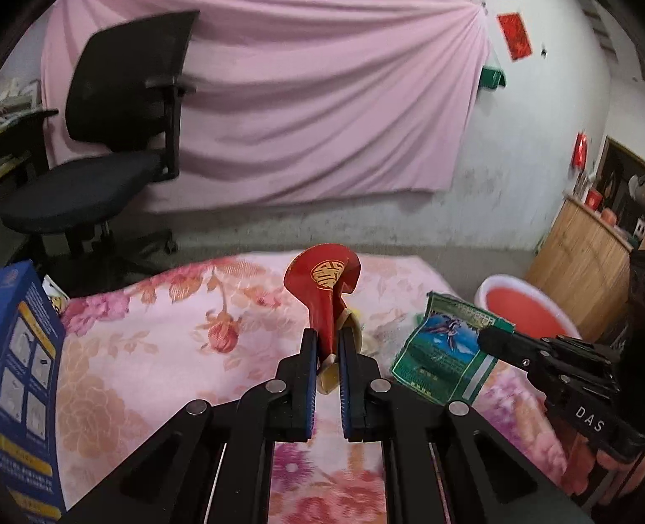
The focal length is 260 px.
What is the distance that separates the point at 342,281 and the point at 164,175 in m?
0.631

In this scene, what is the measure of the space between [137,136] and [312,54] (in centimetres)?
64.0

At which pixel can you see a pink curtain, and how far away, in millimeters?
(324, 94), 791 millimeters

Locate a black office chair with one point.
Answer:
[113, 156]

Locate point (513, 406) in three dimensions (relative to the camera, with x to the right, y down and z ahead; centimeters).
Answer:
(18.0, 13.3, 16.1)

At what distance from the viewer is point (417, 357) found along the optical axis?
163 mm

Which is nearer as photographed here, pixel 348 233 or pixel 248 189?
pixel 248 189

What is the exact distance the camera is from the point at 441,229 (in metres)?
1.451

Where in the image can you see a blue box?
(21, 385)

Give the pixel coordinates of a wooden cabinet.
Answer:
(587, 257)

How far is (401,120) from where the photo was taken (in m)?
0.909

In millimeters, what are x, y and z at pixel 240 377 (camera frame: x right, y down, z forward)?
(-57, 79, 158)

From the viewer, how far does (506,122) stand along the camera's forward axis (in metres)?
1.083

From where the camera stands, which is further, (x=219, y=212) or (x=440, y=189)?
(x=440, y=189)

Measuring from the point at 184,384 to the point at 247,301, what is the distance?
10.4 cm

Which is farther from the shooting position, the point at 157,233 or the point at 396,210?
the point at 396,210

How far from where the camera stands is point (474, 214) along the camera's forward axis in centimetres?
146.3

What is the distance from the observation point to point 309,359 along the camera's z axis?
0.089 m

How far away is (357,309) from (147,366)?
203 millimetres

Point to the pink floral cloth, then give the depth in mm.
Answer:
[156, 344], 157 mm

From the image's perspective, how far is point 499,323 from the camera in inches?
5.34

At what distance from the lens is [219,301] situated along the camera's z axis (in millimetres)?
219

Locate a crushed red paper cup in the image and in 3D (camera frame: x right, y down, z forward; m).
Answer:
(327, 282), at (0.002, 0.010, 0.123)
